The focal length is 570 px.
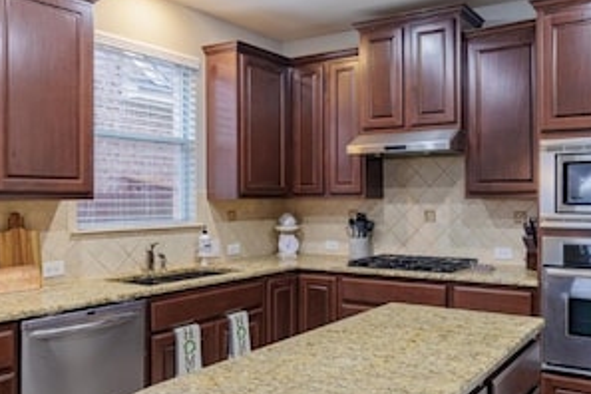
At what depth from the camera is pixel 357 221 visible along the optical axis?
4.42 m

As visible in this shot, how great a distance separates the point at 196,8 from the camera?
4.23 metres

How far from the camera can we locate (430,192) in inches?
164

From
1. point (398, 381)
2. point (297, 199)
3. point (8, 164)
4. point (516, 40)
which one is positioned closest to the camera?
point (398, 381)

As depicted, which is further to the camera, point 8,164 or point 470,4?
point 470,4

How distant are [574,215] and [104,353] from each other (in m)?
2.51

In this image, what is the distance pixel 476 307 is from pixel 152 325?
1.81 m

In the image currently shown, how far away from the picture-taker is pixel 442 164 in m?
4.10

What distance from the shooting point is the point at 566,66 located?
9.94 feet

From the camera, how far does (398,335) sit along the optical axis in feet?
6.18

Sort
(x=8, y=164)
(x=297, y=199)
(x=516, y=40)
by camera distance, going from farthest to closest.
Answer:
(x=297, y=199)
(x=516, y=40)
(x=8, y=164)

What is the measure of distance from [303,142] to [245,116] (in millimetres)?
552

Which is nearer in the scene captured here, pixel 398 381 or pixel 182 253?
pixel 398 381

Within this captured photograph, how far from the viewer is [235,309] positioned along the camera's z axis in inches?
142

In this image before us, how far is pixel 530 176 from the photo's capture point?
11.1 ft

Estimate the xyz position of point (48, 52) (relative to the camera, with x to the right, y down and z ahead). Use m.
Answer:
(-1.18, -0.70, 3.00)

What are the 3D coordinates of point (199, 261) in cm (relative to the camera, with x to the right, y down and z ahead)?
(-65, 46, 418)

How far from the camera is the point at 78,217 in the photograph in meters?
3.53

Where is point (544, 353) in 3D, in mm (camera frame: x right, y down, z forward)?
(1428, 894, 3090)

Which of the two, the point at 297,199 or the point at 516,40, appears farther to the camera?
the point at 297,199

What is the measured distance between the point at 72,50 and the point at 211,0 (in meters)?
1.25

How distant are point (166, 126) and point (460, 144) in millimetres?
2002

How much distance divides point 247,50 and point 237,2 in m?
0.33
